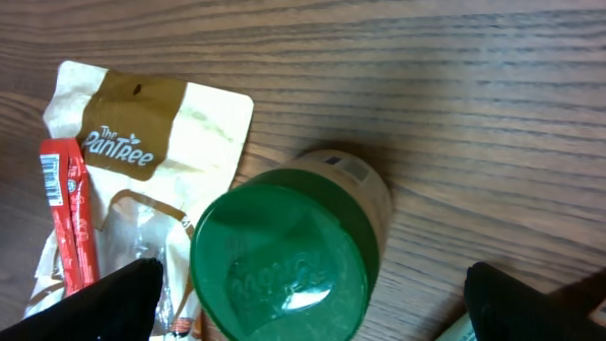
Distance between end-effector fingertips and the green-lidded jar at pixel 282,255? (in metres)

0.013

